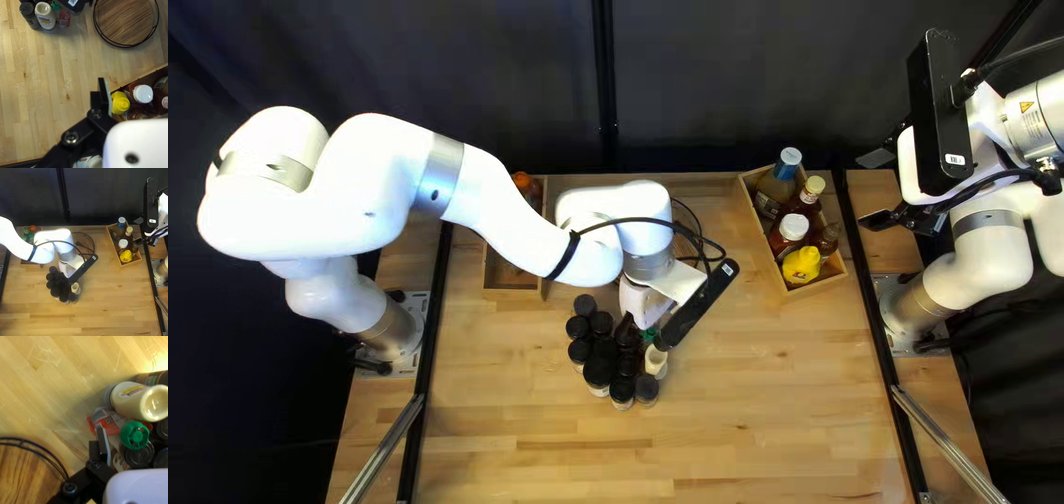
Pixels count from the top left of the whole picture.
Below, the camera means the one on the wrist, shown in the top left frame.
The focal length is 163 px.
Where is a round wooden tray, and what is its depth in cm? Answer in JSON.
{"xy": [126, 22], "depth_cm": 60.4}
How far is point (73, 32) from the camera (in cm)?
61.1
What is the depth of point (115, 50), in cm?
62.0
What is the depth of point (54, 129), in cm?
58.4
